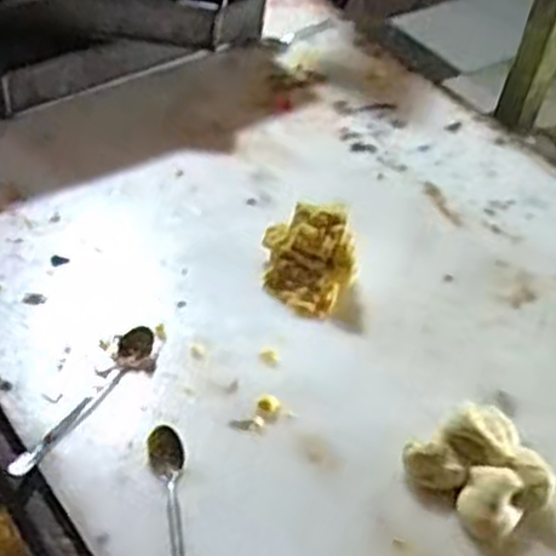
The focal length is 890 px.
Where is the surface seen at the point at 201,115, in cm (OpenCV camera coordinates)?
(-10.6, -22.3, 124.7)

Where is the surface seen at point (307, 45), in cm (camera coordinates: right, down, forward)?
(3.8, -31.5, 124.8)

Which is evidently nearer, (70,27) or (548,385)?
(548,385)

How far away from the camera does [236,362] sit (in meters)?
0.81

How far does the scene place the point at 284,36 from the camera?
1.26 m

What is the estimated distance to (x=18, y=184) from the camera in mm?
1085

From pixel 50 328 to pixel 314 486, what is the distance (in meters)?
0.28

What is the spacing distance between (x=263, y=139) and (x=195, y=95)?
0.622 feet

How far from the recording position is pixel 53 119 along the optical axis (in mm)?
1085

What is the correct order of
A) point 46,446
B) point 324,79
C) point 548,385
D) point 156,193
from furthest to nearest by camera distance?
point 324,79, point 156,193, point 548,385, point 46,446

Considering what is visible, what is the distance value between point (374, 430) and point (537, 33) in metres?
1.98

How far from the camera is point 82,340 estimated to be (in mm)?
809

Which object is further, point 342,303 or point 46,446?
point 342,303

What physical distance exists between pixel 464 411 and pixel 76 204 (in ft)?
1.51

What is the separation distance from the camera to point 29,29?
990 mm

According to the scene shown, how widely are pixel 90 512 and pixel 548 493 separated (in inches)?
14.49

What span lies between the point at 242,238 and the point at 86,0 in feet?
1.11

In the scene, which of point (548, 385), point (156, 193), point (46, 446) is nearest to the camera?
point (46, 446)

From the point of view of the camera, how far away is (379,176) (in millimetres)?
1058

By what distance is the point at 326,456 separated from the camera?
774 millimetres

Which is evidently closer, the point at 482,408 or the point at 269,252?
the point at 482,408

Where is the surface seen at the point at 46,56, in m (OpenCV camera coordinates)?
(-0.265, -0.253, 1.027)

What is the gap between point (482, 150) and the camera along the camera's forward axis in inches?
44.37
